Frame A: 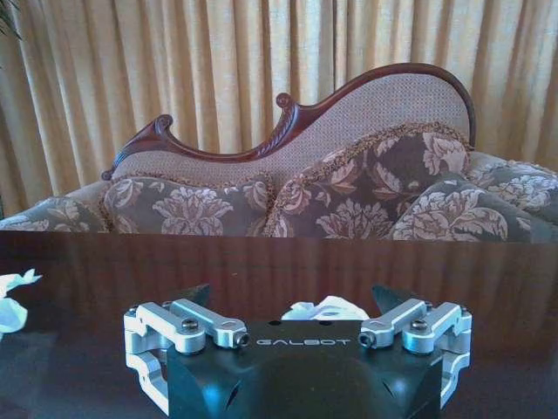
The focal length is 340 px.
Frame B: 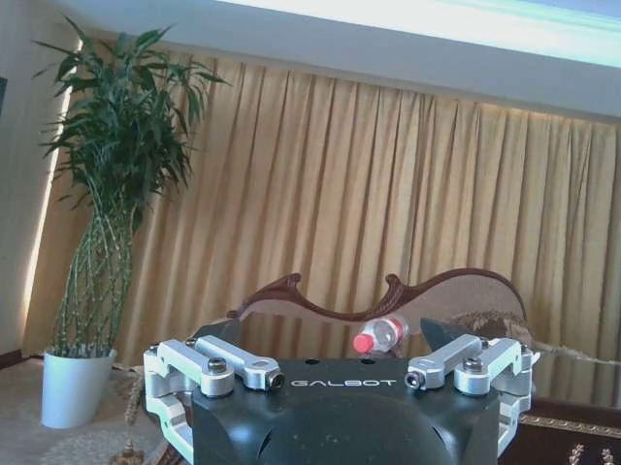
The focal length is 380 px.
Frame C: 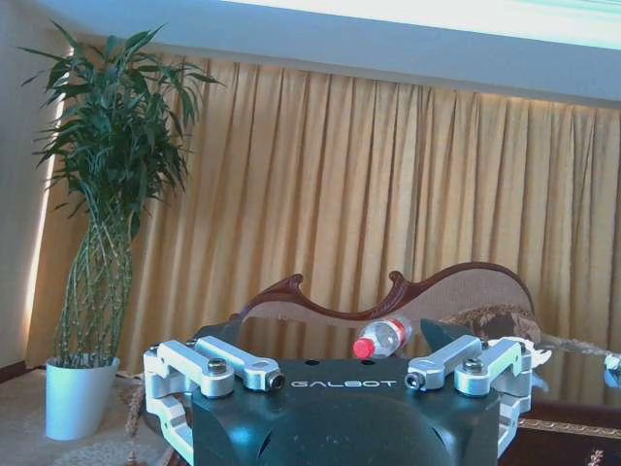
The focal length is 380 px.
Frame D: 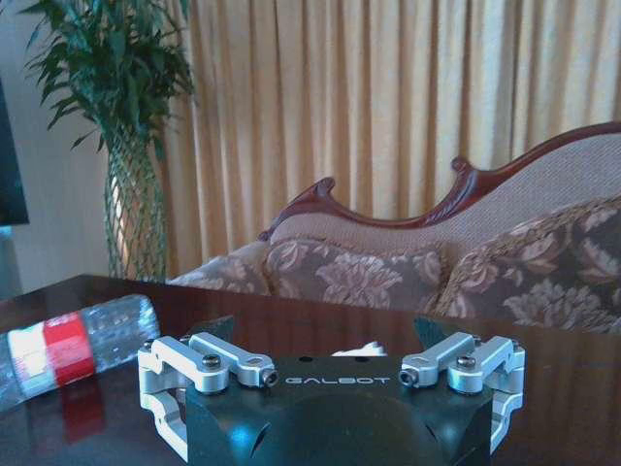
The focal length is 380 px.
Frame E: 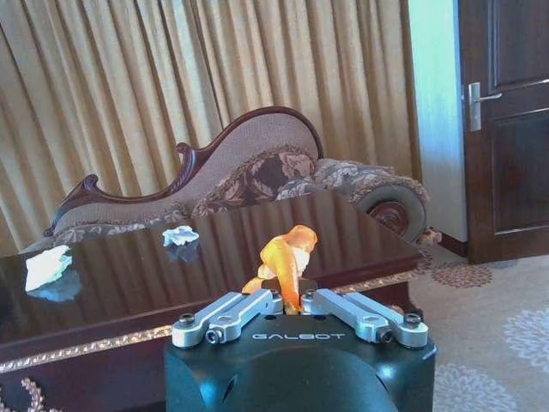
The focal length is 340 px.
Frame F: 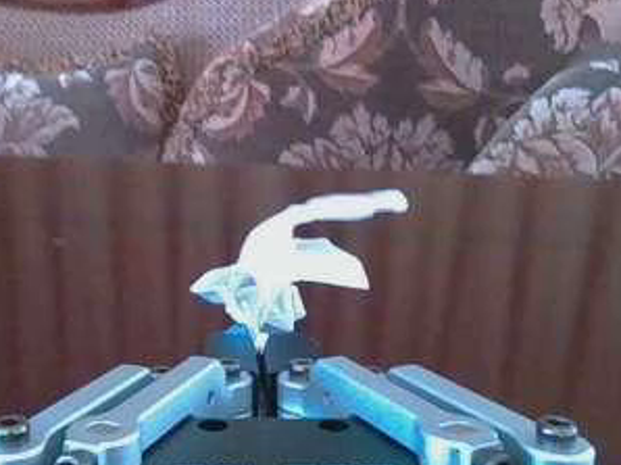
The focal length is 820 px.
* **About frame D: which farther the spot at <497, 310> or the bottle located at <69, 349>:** The spot at <497, 310>
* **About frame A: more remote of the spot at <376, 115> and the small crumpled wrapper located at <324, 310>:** The spot at <376, 115>
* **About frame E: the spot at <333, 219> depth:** 66 cm
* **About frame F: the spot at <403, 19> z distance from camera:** 123 cm
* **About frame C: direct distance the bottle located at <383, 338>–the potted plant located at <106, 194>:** 177 cm
